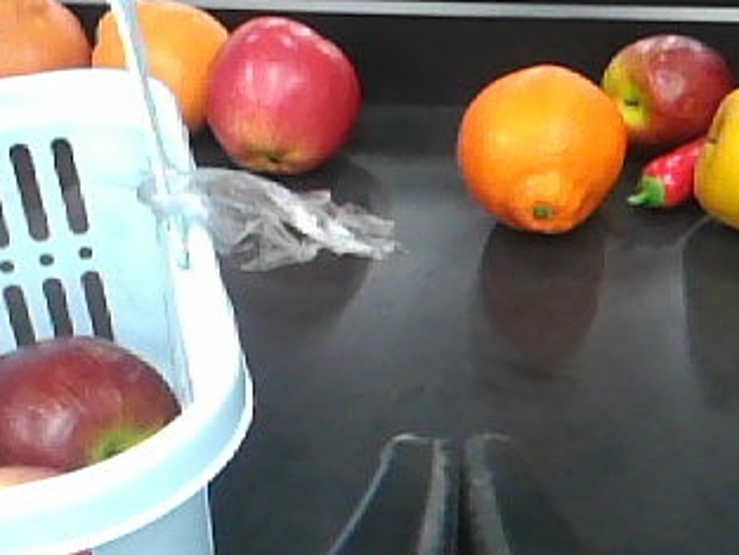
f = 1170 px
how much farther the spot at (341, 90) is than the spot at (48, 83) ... 23.1 cm
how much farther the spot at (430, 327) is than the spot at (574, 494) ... 11.3 cm
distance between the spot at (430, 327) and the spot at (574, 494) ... 14.1 cm
